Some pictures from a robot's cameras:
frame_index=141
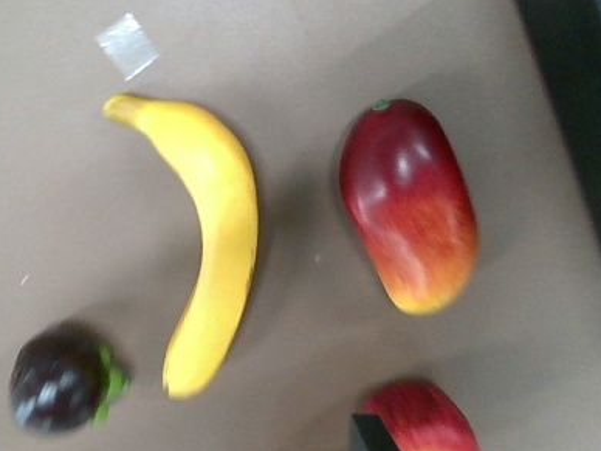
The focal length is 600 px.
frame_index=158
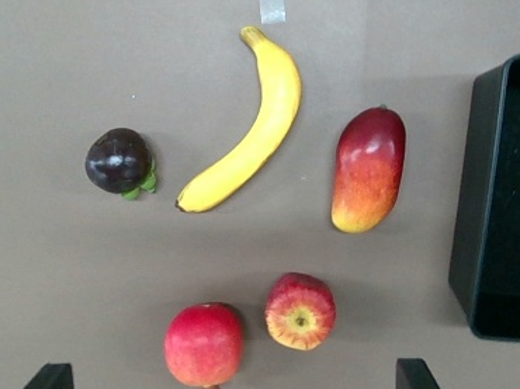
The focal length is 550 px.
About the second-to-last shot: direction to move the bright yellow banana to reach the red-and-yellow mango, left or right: right
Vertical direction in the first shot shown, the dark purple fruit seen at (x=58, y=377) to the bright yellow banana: up.
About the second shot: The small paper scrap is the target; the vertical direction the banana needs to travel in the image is up.
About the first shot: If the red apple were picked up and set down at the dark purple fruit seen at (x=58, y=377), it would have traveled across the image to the left.
